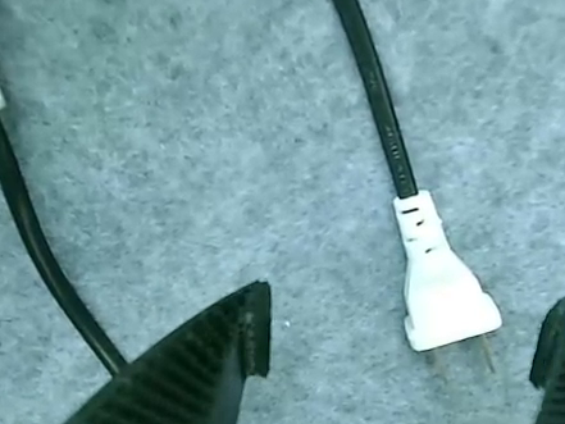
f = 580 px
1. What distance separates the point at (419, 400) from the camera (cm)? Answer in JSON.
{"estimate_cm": 17.0}
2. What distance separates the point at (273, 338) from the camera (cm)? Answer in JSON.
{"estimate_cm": 16.8}
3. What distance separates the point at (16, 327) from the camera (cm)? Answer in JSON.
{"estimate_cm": 17.5}
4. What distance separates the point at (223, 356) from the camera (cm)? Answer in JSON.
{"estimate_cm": 10.4}
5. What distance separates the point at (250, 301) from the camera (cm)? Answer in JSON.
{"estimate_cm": 11.7}
